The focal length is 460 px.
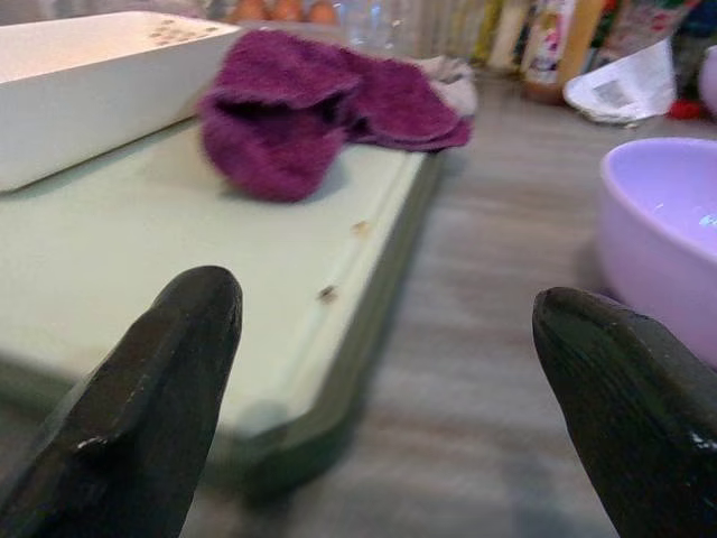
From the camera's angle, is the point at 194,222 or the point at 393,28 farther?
the point at 393,28

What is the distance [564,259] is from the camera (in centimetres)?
24.6

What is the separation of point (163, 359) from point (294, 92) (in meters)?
0.199

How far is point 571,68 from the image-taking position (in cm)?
45.6

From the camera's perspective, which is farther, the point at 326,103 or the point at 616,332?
the point at 326,103

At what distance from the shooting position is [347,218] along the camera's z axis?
0.229 m

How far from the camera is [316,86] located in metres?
0.250

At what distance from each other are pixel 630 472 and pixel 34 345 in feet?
0.552

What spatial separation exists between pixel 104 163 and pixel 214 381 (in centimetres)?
22.4

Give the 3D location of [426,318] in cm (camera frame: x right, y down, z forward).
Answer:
(2.9, 2.2, 20.3)

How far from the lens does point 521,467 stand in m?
0.148

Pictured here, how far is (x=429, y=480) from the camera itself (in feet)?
0.470

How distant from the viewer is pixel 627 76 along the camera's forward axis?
1.549 feet

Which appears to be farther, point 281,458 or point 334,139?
point 334,139

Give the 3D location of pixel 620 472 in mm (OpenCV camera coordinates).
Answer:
(40, 31, 70)

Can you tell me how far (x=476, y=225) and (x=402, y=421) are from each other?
14.7 centimetres

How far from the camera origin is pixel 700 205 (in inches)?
8.75
